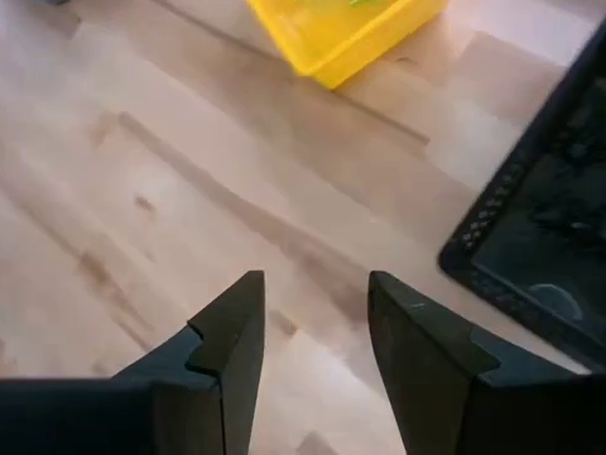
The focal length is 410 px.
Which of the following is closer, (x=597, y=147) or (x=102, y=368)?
(x=597, y=147)

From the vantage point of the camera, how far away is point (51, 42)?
1.210 ft

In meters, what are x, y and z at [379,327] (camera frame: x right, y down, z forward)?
(0.018, 0.024, 0.098)

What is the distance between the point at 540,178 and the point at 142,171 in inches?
10.79

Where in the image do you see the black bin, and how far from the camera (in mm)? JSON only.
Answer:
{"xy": [592, 215], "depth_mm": 227}

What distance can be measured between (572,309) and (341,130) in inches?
6.66

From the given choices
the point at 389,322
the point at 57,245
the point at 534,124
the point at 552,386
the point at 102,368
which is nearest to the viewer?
the point at 552,386

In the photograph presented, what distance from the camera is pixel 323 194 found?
27.6 centimetres

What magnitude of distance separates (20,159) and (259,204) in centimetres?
23.9

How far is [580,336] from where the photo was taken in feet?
0.639

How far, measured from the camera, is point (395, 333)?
0.088 meters

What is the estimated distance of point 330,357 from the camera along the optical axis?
0.854 ft

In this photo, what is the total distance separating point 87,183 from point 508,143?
1.023ft

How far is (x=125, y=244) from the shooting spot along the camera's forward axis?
0.315 meters

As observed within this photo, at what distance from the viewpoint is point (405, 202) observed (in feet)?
0.854

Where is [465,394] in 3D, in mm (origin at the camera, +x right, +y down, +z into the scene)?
(25, 26, 64)

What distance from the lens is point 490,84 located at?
0.837ft

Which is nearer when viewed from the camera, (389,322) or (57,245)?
(389,322)
